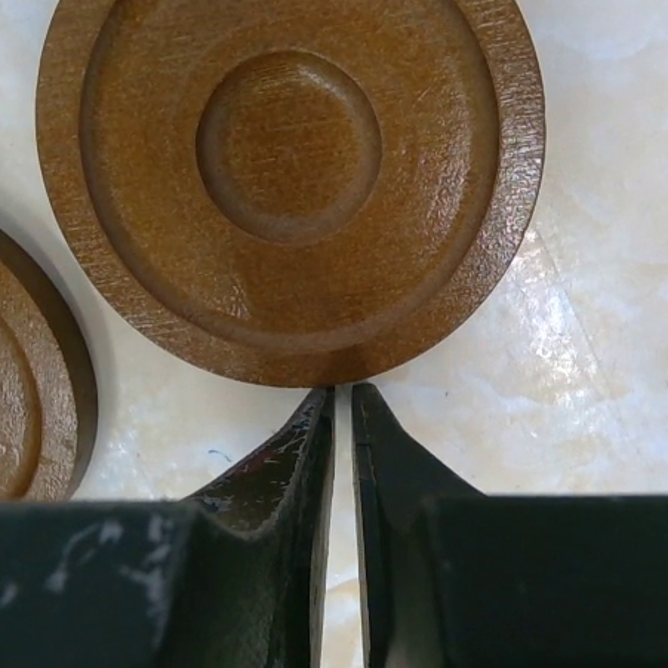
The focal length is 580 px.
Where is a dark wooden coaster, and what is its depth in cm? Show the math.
Pixel: (291, 148)
Endpoints: (43, 171), (539, 171)
Span in pixels = 539 - 43 = 496 px
Physical span ~ 10.8 cm
Distance from the camera = focal length * physical span / span in pixels = 580 * 10.8 / 496 = 12.6 cm
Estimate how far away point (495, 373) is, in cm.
14.9
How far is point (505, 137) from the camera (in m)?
0.123
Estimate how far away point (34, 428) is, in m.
0.143
